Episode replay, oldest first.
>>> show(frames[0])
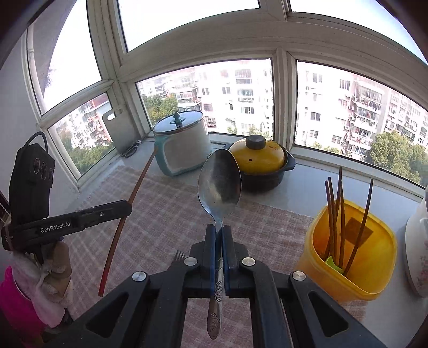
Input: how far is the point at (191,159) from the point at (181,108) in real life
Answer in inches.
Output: 11.3
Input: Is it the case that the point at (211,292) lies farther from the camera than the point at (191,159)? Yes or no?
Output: No.
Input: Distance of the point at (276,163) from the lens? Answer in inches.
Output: 14.0
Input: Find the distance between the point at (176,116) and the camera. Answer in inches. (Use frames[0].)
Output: 17.9
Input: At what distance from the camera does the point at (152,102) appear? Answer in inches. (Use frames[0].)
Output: 26.2
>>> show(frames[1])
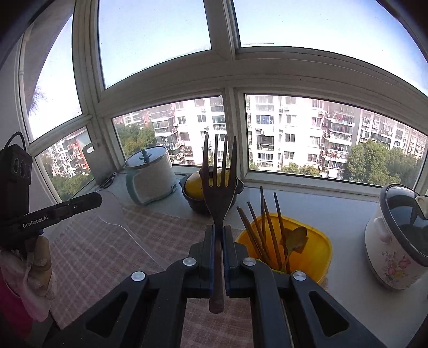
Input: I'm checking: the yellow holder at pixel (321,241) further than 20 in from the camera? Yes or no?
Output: No.
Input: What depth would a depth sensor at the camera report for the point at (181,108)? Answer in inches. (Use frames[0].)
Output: 24.5
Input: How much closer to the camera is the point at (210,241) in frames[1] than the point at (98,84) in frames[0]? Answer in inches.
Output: 16.0
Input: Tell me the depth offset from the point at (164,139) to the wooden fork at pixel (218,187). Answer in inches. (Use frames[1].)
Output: -21.0
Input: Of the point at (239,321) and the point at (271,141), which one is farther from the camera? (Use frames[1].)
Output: point at (271,141)
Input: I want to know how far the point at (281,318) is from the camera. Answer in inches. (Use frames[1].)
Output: 1.6
